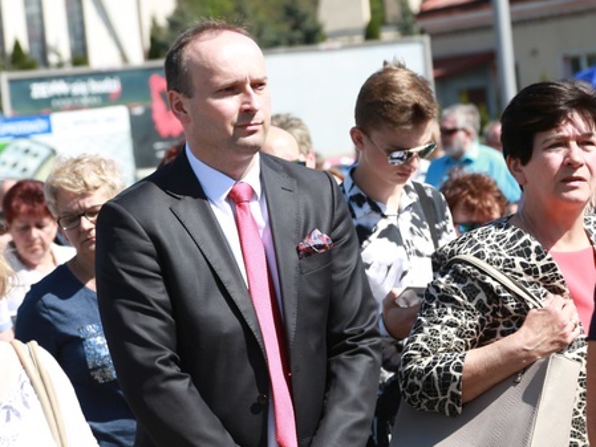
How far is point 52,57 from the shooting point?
210 ft

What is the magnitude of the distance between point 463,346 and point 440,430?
260 mm

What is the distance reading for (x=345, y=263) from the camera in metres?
4.21

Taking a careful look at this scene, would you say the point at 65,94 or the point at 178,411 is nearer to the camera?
the point at 178,411

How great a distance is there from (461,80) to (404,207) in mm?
43784

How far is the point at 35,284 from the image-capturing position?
5390mm

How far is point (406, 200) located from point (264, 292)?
1.78m

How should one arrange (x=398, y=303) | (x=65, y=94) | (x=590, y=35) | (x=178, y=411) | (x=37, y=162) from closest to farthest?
(x=178, y=411), (x=398, y=303), (x=37, y=162), (x=65, y=94), (x=590, y=35)

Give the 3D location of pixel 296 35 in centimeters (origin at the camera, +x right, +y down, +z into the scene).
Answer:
(-5, -786, 5619)

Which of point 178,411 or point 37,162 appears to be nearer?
point 178,411

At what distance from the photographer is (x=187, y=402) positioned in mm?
3807

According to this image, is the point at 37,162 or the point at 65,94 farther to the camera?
the point at 65,94

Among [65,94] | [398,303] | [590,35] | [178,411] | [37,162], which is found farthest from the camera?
[590,35]

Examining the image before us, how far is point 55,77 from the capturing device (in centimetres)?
2329

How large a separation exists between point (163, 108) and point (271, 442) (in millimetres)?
18759

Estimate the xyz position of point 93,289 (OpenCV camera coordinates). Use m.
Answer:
(-0.81, 0.26, 5.33)

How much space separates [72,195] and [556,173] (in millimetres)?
2156

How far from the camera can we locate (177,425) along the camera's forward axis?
12.5ft

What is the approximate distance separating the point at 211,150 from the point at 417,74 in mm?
1774

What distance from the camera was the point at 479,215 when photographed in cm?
651

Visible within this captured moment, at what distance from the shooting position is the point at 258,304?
3.94m

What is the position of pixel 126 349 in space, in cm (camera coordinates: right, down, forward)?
(-49, 36, 388)

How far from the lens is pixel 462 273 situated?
13.5 ft
